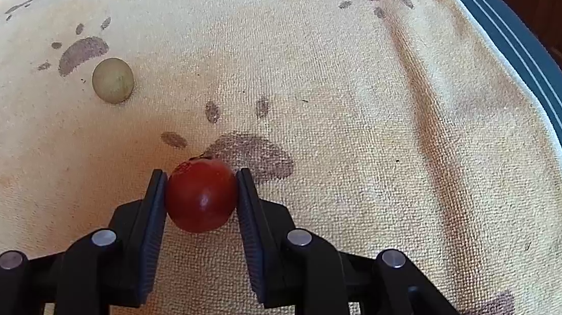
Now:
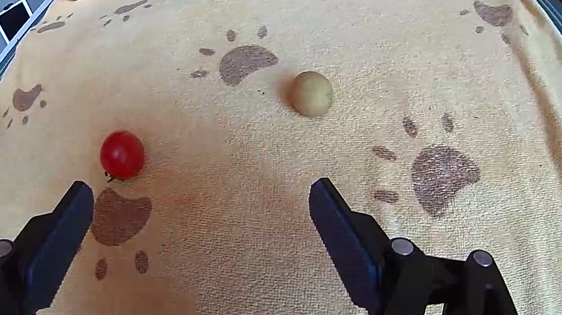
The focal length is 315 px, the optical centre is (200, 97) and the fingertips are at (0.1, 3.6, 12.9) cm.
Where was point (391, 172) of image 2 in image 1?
[175, 160]
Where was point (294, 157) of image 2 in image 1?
[91, 142]
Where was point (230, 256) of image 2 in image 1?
[25, 229]
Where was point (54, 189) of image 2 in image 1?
out of view
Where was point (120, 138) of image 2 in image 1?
out of view
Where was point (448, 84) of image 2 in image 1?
[278, 65]
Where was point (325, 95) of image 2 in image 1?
[116, 81]
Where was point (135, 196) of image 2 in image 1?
out of view
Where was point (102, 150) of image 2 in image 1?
out of view
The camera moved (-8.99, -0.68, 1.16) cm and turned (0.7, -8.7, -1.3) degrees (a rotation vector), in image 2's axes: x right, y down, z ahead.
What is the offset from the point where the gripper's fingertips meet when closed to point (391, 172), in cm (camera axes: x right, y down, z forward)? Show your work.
Same point in image 1: (175, 160)
Lens distortion: too large to triangulate
Depth ≈ 14.1 cm
Right of the camera ≈ 10.0 cm
Down from the camera ≈ 3.9 cm
Offset = (right, down, depth) − fingertips = (10.0, 3.9, 14.1) − (0.1, 3.6, 12.9) = (9.9, 0.3, 1.2) cm
Is that point where the fingertips would close? no
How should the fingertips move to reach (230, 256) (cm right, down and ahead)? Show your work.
Same point in image 1: (25, 229)
Lens distortion: too large to triangulate
Depth ≈ 14.2 cm
Right of the camera ≈ 1.4 cm
Down from the camera ≈ 7.9 cm
Offset = (right, down, depth) − fingertips = (1.4, 7.9, 14.2) − (0.1, 3.6, 12.9) = (1.3, 4.3, 1.3) cm
Is that point where the fingertips would close? no
